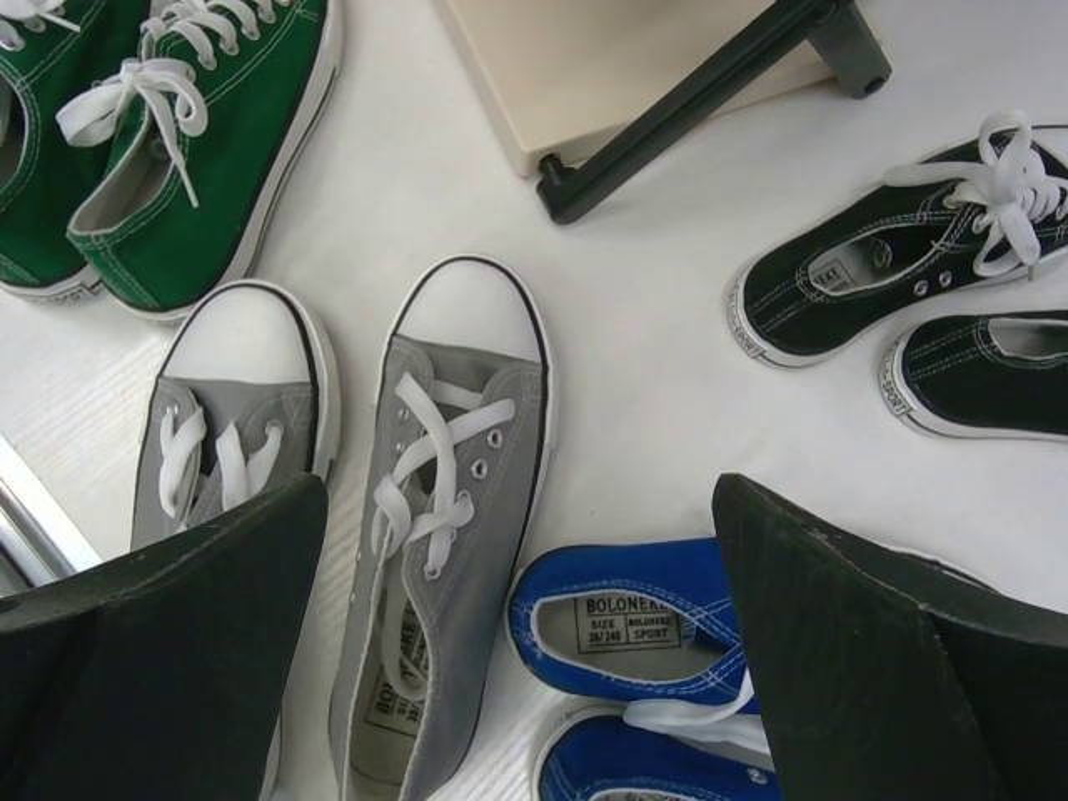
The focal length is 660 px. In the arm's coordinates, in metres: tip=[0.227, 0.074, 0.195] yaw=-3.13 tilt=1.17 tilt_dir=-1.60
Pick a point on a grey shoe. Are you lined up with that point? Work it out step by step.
Grey shoe: at (454, 484)
Spot straight below the gripper: (489, 546)
Error right in the picture ~ -0.016 m
Error up in the picture ~ 0.023 m
Picture right, in the arm's axes = (cos(yaw), sin(yaw)) = (cos(-3.13), sin(-3.13)) = (-1.000, -0.012)
Picture up, in the arm's axes = (-sin(yaw), cos(yaw)) = (0.012, -1.000)
Move = error right * picture right + error up * picture up = -0.016 * (-1.000, -0.012) + 0.023 * (0.012, -1.000) = (0.016, -0.023) m
Goal = tip + move = (0.227, 0.074) + (0.016, -0.023) = (0.243, 0.051) m
Distance to move = sqrt(0.016**2 + (-0.023)**2) = 0.028 m
Lined up (within 0.02 m)? 0.028 >= 0.02, so no
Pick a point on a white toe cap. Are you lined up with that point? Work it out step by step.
White toe cap: at (469, 304)
Spot straight below the gripper: (489, 546)
Error right in the picture ~ -0.012 m
Error up in the picture ~ 0.113 m
Picture right, in the arm's axes = (cos(yaw), sin(yaw)) = (cos(-3.13), sin(-3.13)) = (-1.000, -0.012)
Picture up, in the arm's axes = (-sin(yaw), cos(yaw)) = (0.012, -1.000)
Move = error right * picture right + error up * picture up = -0.012 * (-1.000, -0.012) + 0.113 * (0.012, -1.000) = (0.013, -0.113) m
Goal = tip + move = (0.227, 0.074) + (0.013, -0.113) = (0.240, -0.039) m
Distance to move = sqrt(0.013**2 + (-0.113)**2) = 0.114 m
Lined up (within 0.02 m)? 0.114 >= 0.02, so no
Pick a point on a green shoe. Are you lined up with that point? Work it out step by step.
Green shoe: at (154, 234)
Spot straight below the gripper: (489, 546)
Error right in the picture ~ -0.152 m
Error up in the picture ~ 0.132 m
Picture right, in the arm's axes = (cos(yaw), sin(yaw)) = (cos(-3.13), sin(-3.13)) = (-1.000, -0.012)
Picture up, in the arm's axes = (-sin(yaw), cos(yaw)) = (0.012, -1.000)
Move = error right * picture right + error up * picture up = -0.152 * (-1.000, -0.012) + 0.132 * (0.012, -1.000) = (0.154, -0.130) m
Goal = tip + move = (0.227, 0.074) + (0.154, -0.130) = (0.381, -0.056) m
Distance to move = sqrt(0.154**2 + (-0.130)**2) = 0.202 m
Lined up (within 0.02 m)? 0.202 >= 0.02, so no
